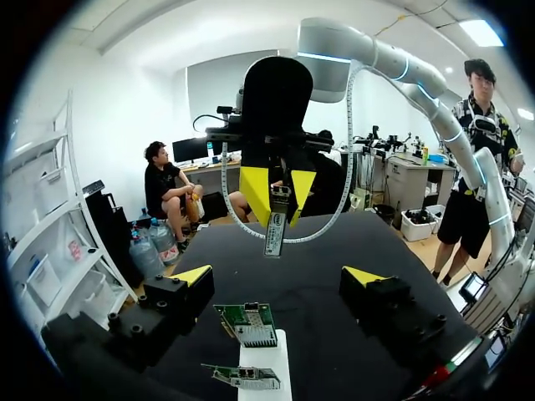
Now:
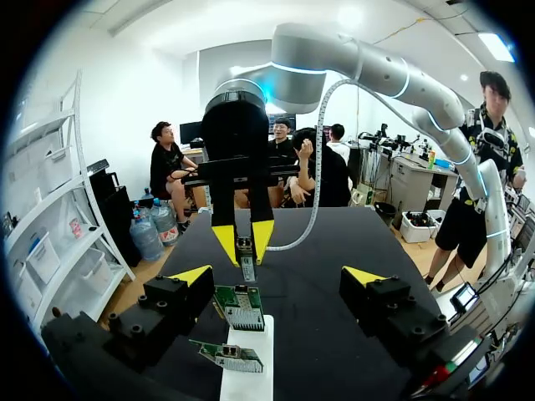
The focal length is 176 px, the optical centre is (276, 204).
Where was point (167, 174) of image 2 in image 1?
[162, 193]
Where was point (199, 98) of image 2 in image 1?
[189, 115]
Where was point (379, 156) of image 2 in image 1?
[373, 158]
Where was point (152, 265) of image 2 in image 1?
hidden
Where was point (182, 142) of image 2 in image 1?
[176, 160]
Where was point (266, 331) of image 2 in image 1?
[279, 346]
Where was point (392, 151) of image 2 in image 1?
[385, 152]
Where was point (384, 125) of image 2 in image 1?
[375, 127]
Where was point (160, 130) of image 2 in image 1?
[157, 151]
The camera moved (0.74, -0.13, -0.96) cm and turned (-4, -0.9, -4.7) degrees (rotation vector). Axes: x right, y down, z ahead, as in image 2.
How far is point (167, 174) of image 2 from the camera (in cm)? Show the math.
Match in image 1: (162, 193)
Lens distortion: too large to triangulate
Estimated depth ≈ 146.7 cm
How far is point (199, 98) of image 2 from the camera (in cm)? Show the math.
Match in image 1: (189, 115)
Lens distortion: too large to triangulate
Estimated depth ≈ 245.3 cm
